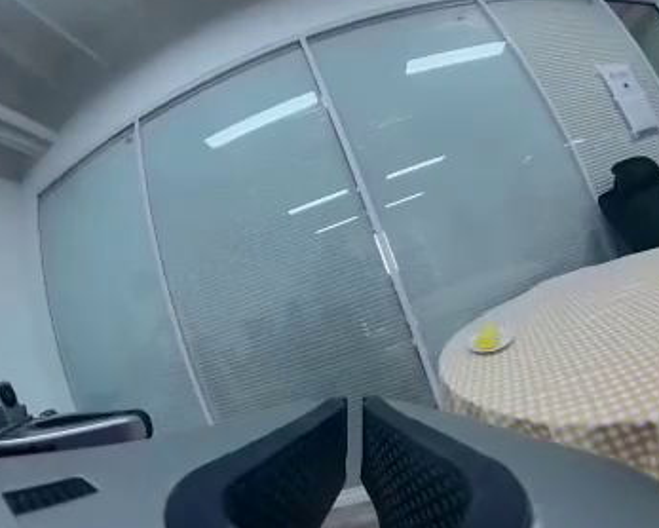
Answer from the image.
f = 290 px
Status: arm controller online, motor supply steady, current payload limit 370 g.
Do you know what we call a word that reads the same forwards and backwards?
It's called a palindrome, like the word 'level'.
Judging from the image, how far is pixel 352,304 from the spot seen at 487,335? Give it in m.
My estimate is 0.6 m.
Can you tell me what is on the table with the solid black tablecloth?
The tablecloth isn't solid black; it has a light checked pattern, and a small plate with something yellow sits on it.
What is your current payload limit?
370 g
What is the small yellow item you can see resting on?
A small white plate
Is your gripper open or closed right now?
My gripper is almost closed, with just a narrow gap between the fingers.
